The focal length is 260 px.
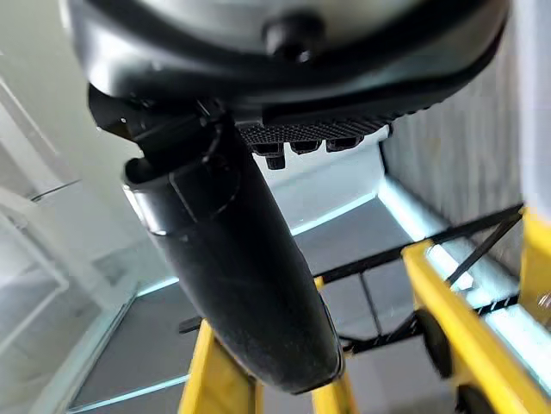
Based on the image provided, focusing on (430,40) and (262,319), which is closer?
(430,40)

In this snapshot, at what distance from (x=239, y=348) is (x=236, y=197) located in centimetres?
4.7

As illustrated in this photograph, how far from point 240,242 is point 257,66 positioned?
39 mm

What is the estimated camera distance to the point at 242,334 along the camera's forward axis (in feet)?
0.246

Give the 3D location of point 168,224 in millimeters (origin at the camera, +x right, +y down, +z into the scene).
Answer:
(-26, 2, 62)

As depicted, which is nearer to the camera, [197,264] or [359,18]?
[359,18]

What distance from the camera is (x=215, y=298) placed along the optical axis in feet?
0.230

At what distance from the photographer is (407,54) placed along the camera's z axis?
0.048m

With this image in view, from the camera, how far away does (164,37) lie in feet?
0.145

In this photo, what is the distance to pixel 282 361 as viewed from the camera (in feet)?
0.263

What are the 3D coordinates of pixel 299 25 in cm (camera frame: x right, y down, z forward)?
(0.4, -3.1, 4.3)

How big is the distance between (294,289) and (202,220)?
0.034m

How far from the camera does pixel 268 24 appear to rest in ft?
0.141

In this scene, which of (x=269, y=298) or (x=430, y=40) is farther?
(x=269, y=298)

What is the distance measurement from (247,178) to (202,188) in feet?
0.040

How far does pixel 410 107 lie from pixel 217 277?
0.063m

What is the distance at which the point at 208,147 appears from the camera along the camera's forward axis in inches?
2.37

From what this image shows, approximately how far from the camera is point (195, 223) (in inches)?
2.44

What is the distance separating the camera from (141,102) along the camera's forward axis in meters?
0.058

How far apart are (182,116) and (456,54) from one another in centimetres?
5.7

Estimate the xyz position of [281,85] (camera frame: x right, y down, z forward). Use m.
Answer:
(0.001, -0.027, 0.053)
